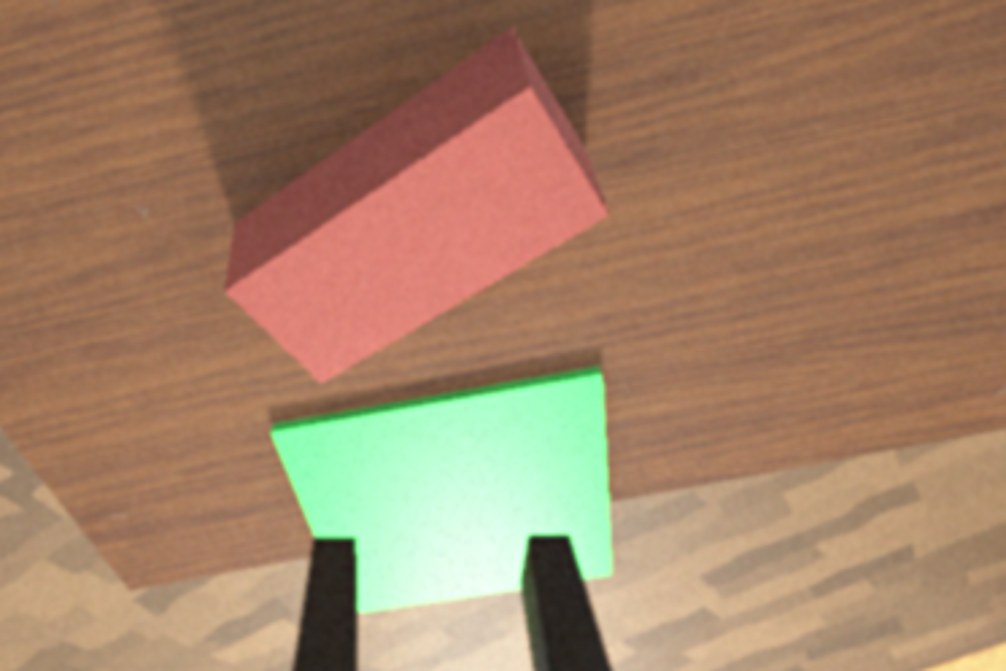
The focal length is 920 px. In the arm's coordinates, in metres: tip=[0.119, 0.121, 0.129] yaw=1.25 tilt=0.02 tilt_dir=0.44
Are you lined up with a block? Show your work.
Block: pixel (416, 214)
Where the gripper would land: (407, 206)
Error right in the picture: about 0.002 m
Error up in the picture: about -0.003 m
Picture right, in the arm's axes = (cos(yaw), sin(yaw)) = (cos(1.25), sin(1.25)) = (0.315, 0.949)
Picture up, in the arm's axes = (-sin(yaw), cos(yaw)) = (-0.949, 0.315)
Move = error right * picture right + error up * picture up = 0.002 * (0.315, 0.949) + (-0.003) * (-0.949, 0.315) = (0.003, 0.001) m
Target = tip + move = (0.119, 0.121) + (0.003, 0.001) = (0.122, 0.122) m
Distance to move = sqrt(0.003^2 + 0.001^2) = 0.003 m
Lined up (within 0.02 m)? 0.003 < 0.02, so yes
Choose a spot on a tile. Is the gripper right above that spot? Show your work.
Tile: pixel (457, 483)
Where the gripper would land: (407, 206)
Error right in the picture: about 0.021 m
Error up in the picture: about -0.124 m
Picture right, in the arm's axes = (cos(yaw), sin(yaw)) = (cos(1.25), sin(1.25)) = (0.315, 0.949)
Picture up, in the arm's axes = (-sin(yaw), cos(yaw)) = (-0.949, 0.315)
Move = error right * picture right + error up * picture up = 0.021 * (0.315, 0.949) + (-0.124) * (-0.949, 0.315) = (0.124, -0.019) m
Target = tip + move = (0.119, 0.121) + (0.124, -0.019) = (0.243, 0.102) m
Distance to move = sqrt(0.124^2 + (-0.019)^2) = 0.125 m
Lined up (within 0.02 m)? 0.125 >= 0.02, so no
